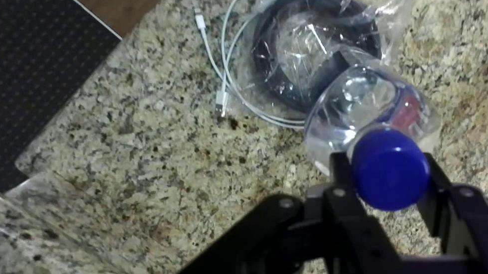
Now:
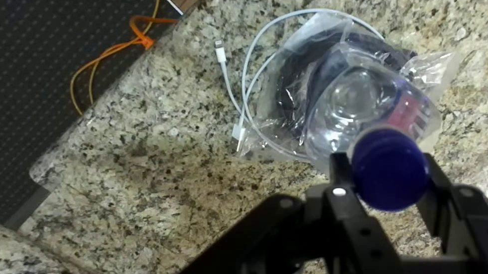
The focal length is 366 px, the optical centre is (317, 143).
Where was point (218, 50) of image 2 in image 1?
[198, 17]
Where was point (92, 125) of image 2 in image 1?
[80, 103]
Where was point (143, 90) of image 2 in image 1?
[129, 63]
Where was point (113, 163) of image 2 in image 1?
[100, 144]
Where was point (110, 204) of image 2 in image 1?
[96, 191]
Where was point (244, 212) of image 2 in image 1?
[234, 192]
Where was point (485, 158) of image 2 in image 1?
[460, 111]
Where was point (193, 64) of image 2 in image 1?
[175, 33]
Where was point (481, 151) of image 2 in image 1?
[455, 104]
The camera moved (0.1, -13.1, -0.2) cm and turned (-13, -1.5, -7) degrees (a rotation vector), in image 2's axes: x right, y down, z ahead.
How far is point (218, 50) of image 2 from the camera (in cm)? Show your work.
Same point in image 1: (198, 17)
Lens distortion: small
With the camera's turn undone = (198, 17) rotated by (13, 1.5, 7) degrees = (218, -99)
Shift in y = -99 − 50 = -149 px
Pixels from centre = -99 − 143 = -242 px
Depth = (focal length × move down − pixels from centre × move ahead) ÷ shift = (366 × (-13.1) − (-242) × (-0.2)) ÷ (-149) = (-4794.6 − 48.4) ÷ (-149) = -4843 ÷ (-149) = 32.5 cm
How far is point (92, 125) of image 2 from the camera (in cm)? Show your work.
Same point in image 1: (80, 103)
Lens distortion: small
With the camera's turn undone = (80, 103) rotated by (13, 1.5, 7) degrees = (91, -13)
Shift in y = -13 − 125 = -138 px
Pixels from centre = -13 − 143 = -156 px
Depth = (focal length × move down − pixels from centre × move ahead) ÷ shift = (366 × (-13.1) − (-156) × (-0.2)) ÷ (-138) = (-4794.6 − 31.2) ÷ (-138) = -4825.8 ÷ (-138) = 35.0 cm
